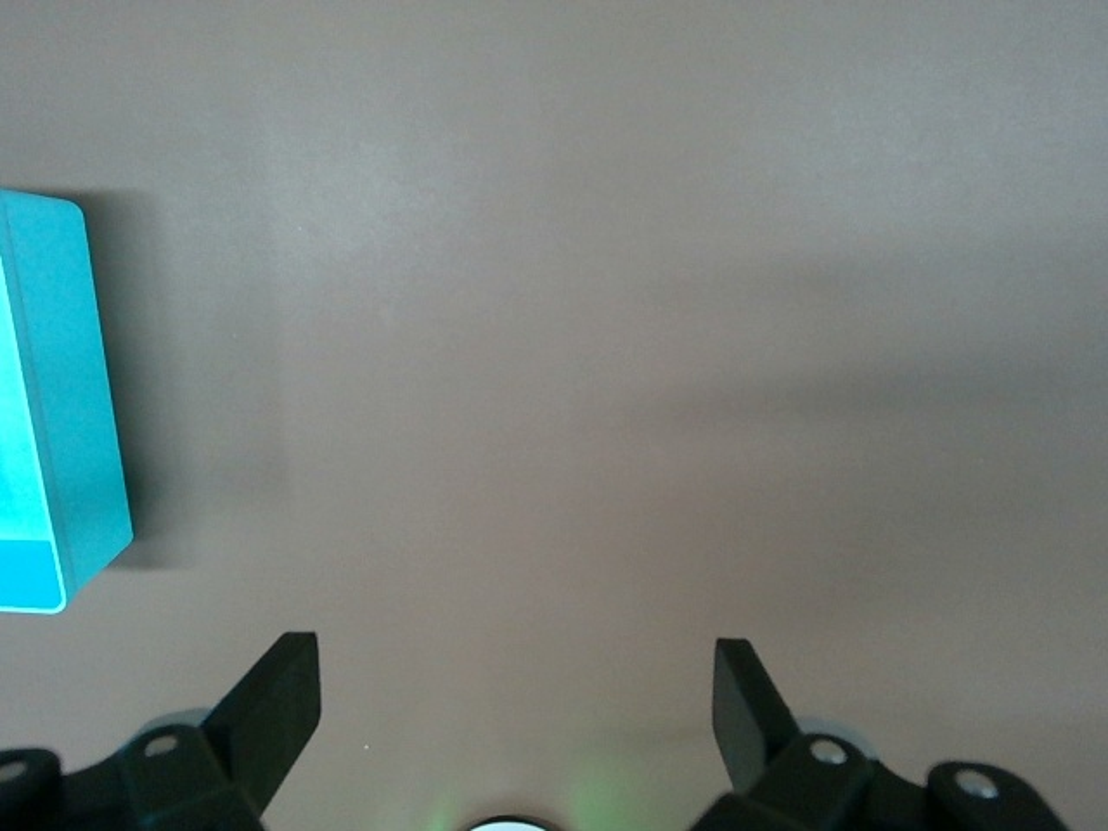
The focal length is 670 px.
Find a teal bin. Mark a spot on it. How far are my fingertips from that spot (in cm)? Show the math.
Where the fingertips would meet: pixel (517, 676), depth ≈ 16.4 cm
Teal bin: pixel (63, 497), depth ≈ 51.5 cm
Ahead = object depth - fingertip depth = 51.5 - 16.4 = 35.1 cm
Right of the fingertips ≈ -37.4 cm
Down from the fingertips ≈ -0.4 cm
Distance = √(ahead² + right² + down²) = √(35.1² + (-37.4)² + (-0.4)²) = 51.3 cm
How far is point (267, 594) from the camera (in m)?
0.63
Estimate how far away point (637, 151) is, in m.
0.51
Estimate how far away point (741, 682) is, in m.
0.13
